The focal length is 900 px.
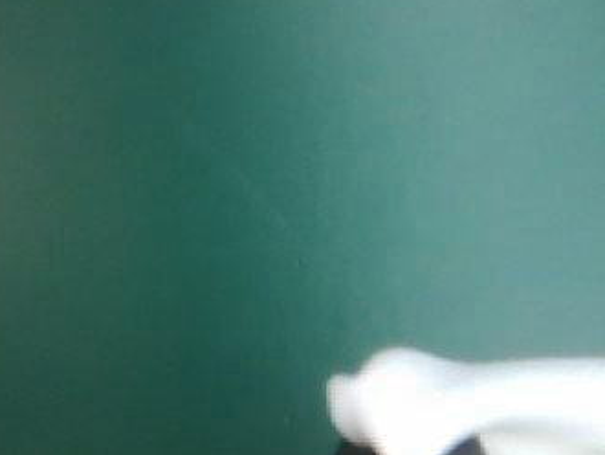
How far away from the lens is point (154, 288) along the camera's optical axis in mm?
286

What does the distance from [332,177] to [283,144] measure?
0.020 metres

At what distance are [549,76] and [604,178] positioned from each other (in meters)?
0.040

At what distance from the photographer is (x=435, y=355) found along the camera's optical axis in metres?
0.268

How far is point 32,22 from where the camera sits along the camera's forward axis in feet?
1.060

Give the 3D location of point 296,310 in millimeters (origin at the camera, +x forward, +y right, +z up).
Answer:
(278, -2, -26)

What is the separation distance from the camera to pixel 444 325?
0.270 meters

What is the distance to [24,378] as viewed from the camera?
0.283m

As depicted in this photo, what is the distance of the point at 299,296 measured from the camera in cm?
27.9

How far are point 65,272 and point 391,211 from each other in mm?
103

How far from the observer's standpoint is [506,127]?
11.34 inches

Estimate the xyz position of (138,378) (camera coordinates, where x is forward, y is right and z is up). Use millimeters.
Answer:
(278, -48, -45)

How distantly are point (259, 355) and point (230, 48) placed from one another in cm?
10.5

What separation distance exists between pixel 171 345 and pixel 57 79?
0.328 feet

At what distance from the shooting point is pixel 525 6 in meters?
0.301

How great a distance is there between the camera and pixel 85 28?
0.320 metres

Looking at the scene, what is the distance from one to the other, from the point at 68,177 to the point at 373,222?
0.099 m

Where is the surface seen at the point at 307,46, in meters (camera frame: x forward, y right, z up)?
(0.307, 0.002, 0.060)
